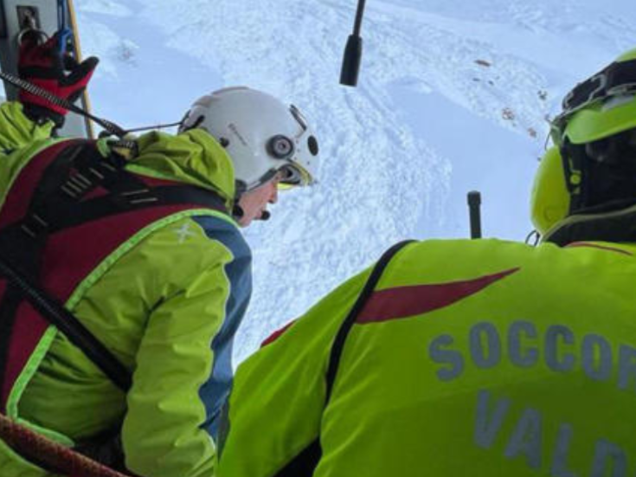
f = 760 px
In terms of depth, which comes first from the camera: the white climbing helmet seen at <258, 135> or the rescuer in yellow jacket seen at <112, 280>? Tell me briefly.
The rescuer in yellow jacket.
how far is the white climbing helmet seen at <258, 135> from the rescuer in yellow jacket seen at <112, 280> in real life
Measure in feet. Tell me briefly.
Roughly 1.7 ft.
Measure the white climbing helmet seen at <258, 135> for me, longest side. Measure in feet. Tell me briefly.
0.9 ft, roughly.
